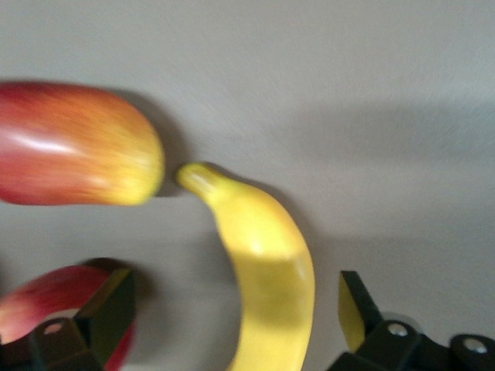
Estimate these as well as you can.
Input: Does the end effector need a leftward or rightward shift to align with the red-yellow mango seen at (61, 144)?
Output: Left.
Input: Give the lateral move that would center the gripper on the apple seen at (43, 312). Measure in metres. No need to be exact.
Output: 0.09 metres left.
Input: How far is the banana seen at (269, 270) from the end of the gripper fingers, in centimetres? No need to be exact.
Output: About 2 centimetres.
